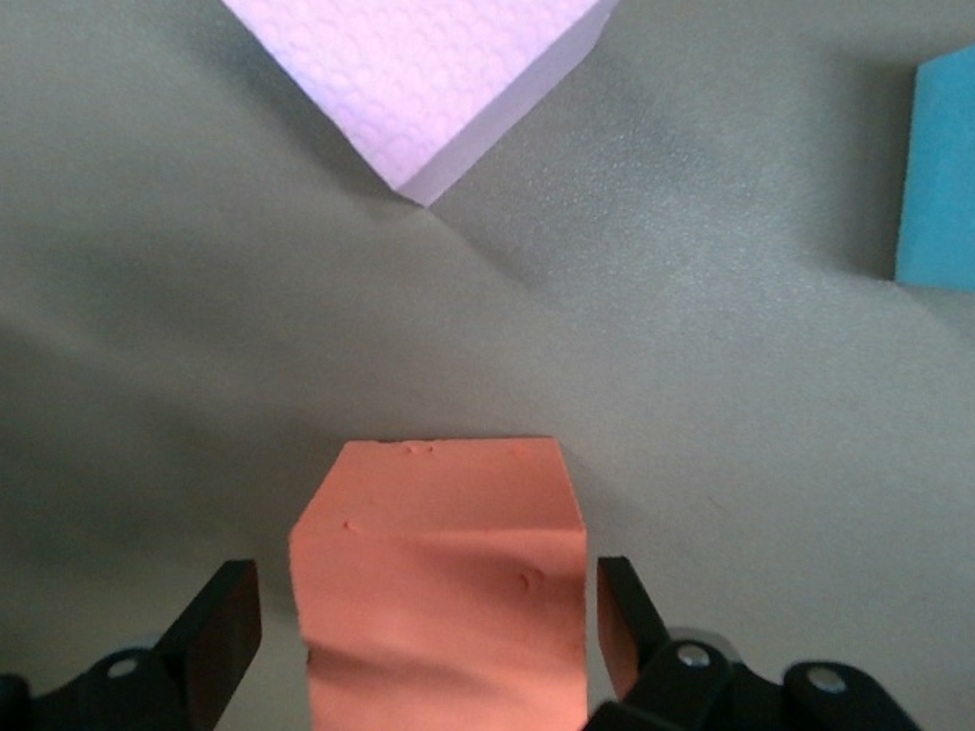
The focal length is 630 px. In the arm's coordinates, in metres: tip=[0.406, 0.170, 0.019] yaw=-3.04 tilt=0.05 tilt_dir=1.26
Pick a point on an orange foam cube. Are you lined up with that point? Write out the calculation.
Orange foam cube: pixel (434, 550)
Going straight down, the gripper lands at: (428, 571)
Offset right in the image ~ 0.005 m
Offset up in the image ~ 0.027 m
Image right, in the arm's axes = (cos(yaw), sin(yaw)) = (cos(-3.04), sin(-3.04)) = (-0.995, -0.101)
Image up, in the arm's axes = (-sin(yaw), cos(yaw)) = (0.101, -0.995)
Move = offset right * image right + offset up * image up = 0.005 * (-0.995, -0.101) + 0.027 * (0.101, -0.995) = (-0.002, -0.027) m
Goal = tip + move = (0.406, 0.170) + (-0.002, -0.027) = (0.404, 0.143) m
Length of the move = sqrt((-0.002)**2 + (-0.027)**2) = 0.027 m
Lined up (within 0.02 m)? 0.027 >= 0.02, so no
